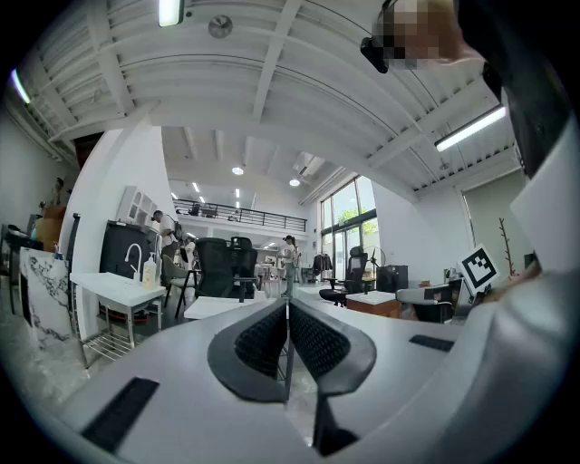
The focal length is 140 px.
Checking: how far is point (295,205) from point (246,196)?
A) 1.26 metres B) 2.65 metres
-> B
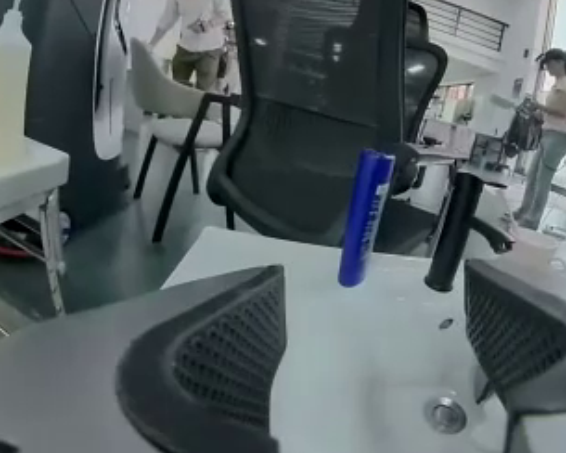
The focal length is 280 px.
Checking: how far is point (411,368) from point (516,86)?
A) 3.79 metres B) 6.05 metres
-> B
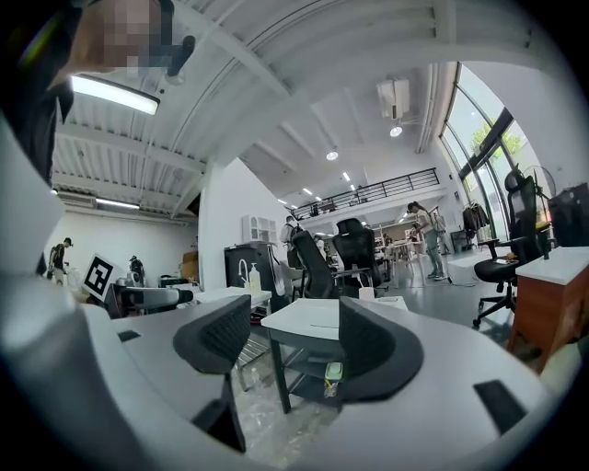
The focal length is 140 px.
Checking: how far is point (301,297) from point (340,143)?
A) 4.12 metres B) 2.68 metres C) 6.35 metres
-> C
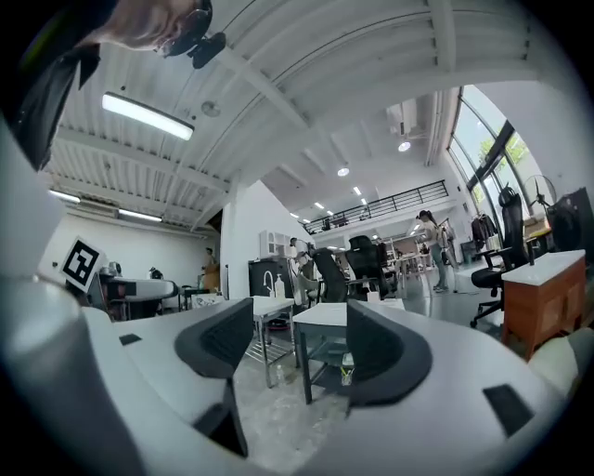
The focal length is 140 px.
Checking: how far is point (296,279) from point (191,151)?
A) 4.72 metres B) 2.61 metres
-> B
